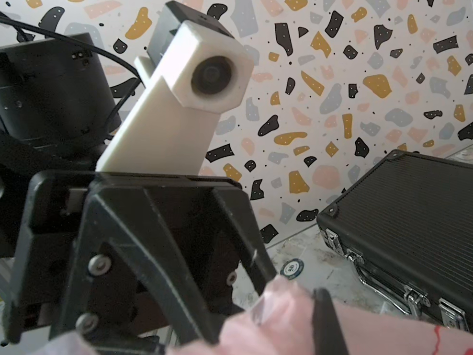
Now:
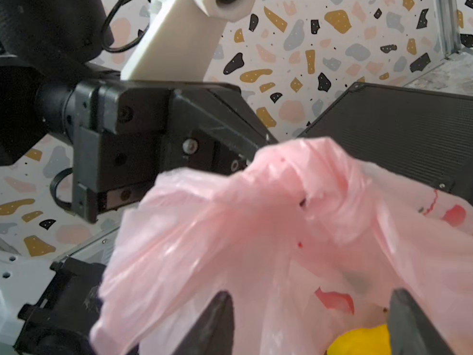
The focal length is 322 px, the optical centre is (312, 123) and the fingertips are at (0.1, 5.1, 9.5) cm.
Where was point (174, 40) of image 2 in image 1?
[152, 131]
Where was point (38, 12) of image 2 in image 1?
[36, 105]
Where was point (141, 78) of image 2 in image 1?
[113, 170]
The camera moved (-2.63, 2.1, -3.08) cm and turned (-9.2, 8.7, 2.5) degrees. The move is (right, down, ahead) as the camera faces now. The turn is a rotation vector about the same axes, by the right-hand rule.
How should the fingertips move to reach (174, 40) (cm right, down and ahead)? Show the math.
Match in image 1: (152, 131)
Lens distortion: small
Corrected for the turn = (152, 131) rotated by (9.2, -8.7, -2.5) degrees = (83, 86)
Shift in x = 83 − 174 = -91 px
Pixels from centre = 83 − 312 = -229 px
Depth = (focal length × move right − pixels from centre × move ahead) / shift = (322 × (-2.63) − (-229) × (-3.08)) / (-91) = (-846.86 − 705.32) / (-91) = -1552.18 / (-91) = 17.1 cm
Right of the camera ≈ -7.3 cm
Down from the camera ≈ -4.1 cm
From the fingertips = (right, down, depth) − fingertips = (-7.3, -4.1, 17.1) − (0.1, 5.1, 9.5) = (-7.4, -9.2, 7.6) cm
Between the fingers? no
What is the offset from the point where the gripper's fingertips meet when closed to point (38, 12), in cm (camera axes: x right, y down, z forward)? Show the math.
Match in image 1: (36, 105)
Lens distortion: small
Corrected for the turn = (36, 105) rotated by (9.2, -8.7, -2.5) degrees = (-72, 60)
Shift in x = -72 − 38 = -110 px
Pixels from centre = -72 − 312 = -384 px
Depth = (focal length × move right − pixels from centre × move ahead) / shift = (322 × (-2.63) − (-384) × (-3.08)) / (-110) = (-846.86 − 1182.72) / (-110) = -2029.58 / (-110) = 18.5 cm
Right of the camera ≈ -15.8 cm
Down from the camera ≈ -5.9 cm
From the fingertips = (right, down, depth) − fingertips = (-15.8, -5.9, 18.5) − (0.1, 5.1, 9.5) = (-15.9, -11.0, 9.0) cm
Between the fingers? no
